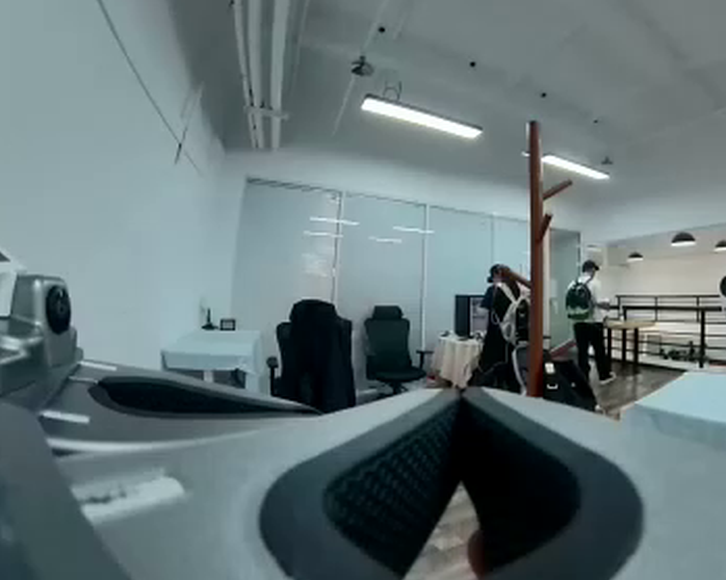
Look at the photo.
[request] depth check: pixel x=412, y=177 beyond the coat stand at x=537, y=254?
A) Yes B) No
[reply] A)
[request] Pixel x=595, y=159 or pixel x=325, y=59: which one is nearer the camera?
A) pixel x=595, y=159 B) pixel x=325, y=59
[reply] B)
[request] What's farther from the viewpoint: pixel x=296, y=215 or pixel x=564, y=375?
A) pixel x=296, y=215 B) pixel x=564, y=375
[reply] A)
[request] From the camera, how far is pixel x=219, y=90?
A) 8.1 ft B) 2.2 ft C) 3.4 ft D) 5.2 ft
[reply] A)
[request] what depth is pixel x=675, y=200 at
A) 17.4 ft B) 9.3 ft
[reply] B)
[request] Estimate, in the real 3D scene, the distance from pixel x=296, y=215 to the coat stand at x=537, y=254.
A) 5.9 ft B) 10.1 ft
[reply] B)
